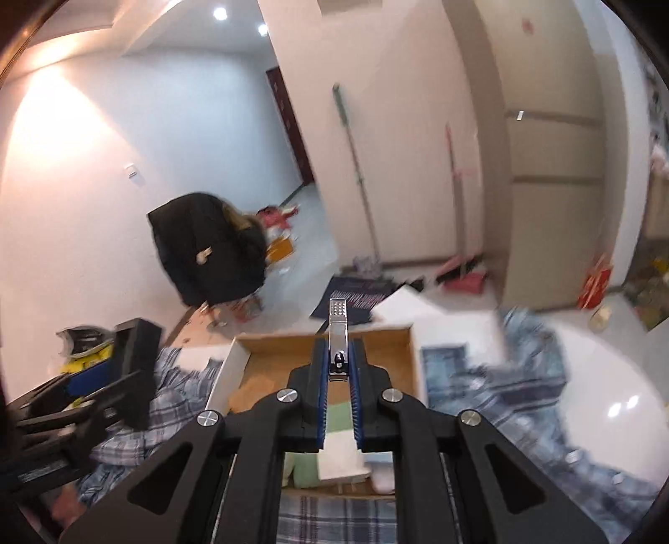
The z-distance from the camera to the spot at pixel <466, 196> is 1.3m.
The z-distance from the camera to the spot at pixel <313, 229> is 2.6m.
The z-distance from the camera to the spot at pixel <350, 210> is 1.5m.
The z-distance from the camera to the spot at pixel <474, 390> is 0.2m.
The z-distance from the camera to the spot at pixel <358, 67> is 1.0m.
The z-distance from the camera to the spot at pixel <260, 264> is 1.4m.
From the lens, the spot at pixel <377, 235> is about 1.5m away.
The distance of the spot at pixel <377, 235> from the spot at pixel <474, 390> is about 1.4m.
